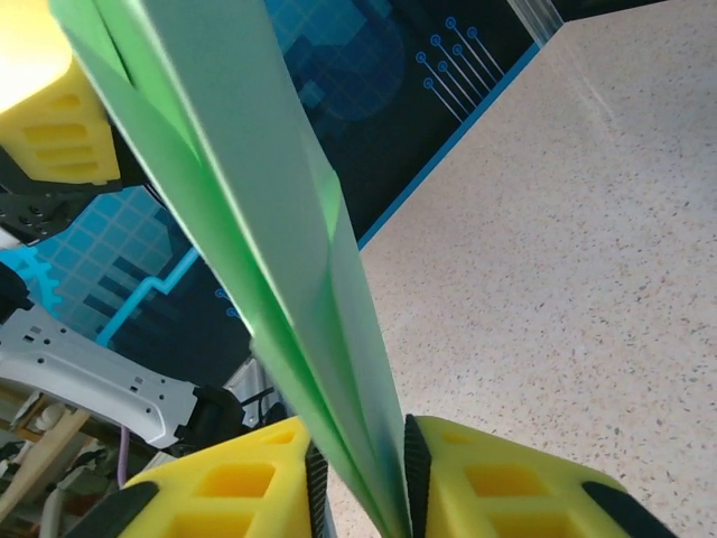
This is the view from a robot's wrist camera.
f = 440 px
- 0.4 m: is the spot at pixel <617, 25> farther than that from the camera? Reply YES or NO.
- YES
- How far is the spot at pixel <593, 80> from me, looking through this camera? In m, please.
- Roughly 0.562 m
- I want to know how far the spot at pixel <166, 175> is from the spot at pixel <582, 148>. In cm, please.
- Roughly 54.4 cm
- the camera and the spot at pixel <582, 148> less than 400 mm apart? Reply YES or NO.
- NO
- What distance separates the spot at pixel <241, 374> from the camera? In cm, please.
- Roughly 83.4 cm
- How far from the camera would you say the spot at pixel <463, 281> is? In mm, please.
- Roughly 514 mm
